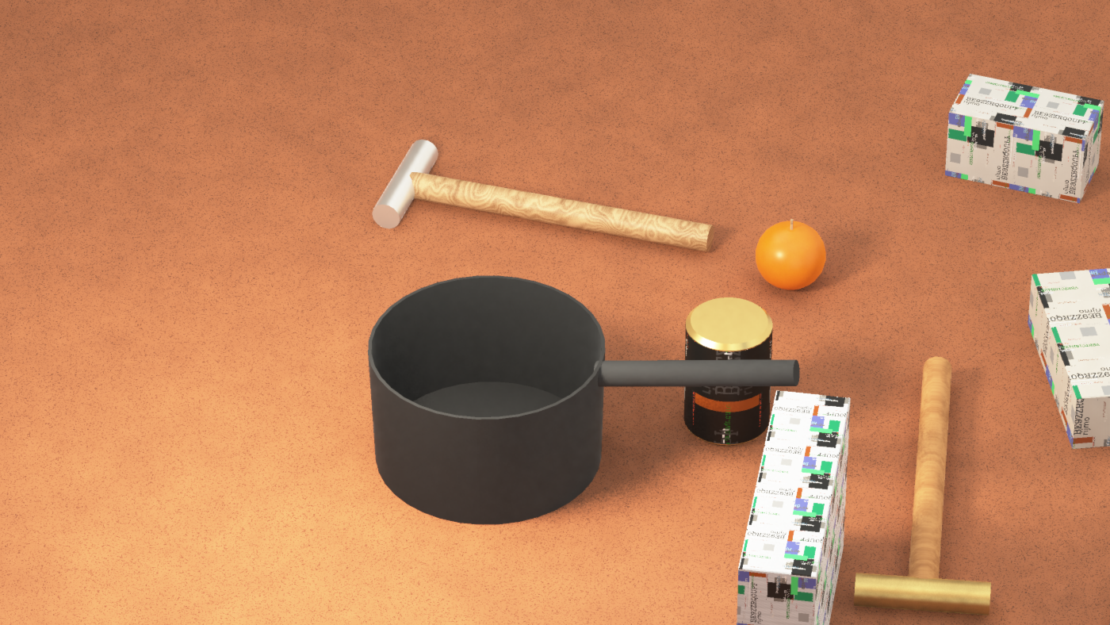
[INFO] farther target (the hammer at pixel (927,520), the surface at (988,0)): the surface at (988,0)
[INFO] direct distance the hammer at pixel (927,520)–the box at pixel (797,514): 0.24 meters
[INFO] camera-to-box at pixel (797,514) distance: 3.28 meters
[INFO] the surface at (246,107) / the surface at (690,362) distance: 0.71 meters
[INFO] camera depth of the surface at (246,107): 4.03 meters
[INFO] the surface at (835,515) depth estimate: 3.36 meters
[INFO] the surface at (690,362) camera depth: 3.49 meters
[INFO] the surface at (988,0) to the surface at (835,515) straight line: 0.96 meters
